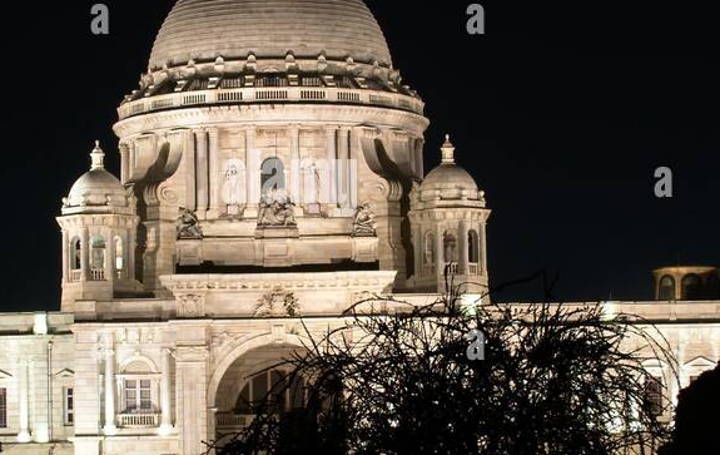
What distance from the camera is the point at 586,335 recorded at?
66530mm

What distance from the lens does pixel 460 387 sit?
65.0 metres

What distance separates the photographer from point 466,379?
66.2 meters

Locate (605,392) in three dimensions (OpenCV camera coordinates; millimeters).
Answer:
(4596, 3096, 65594)

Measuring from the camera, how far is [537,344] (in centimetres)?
6639

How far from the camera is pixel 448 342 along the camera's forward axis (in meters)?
68.0

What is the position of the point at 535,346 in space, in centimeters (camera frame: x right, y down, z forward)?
(330, 224, 6601)

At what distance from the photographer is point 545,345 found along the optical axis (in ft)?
215

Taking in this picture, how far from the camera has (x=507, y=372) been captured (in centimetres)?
6512

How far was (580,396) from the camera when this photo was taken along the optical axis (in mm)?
65021

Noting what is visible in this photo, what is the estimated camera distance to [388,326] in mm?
68643
